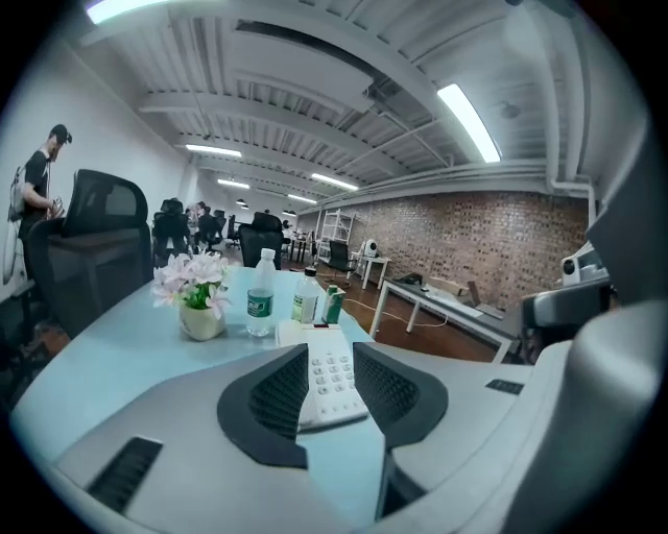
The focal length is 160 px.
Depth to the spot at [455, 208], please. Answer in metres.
Approx. 2.33 m.
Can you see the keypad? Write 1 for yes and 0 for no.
1
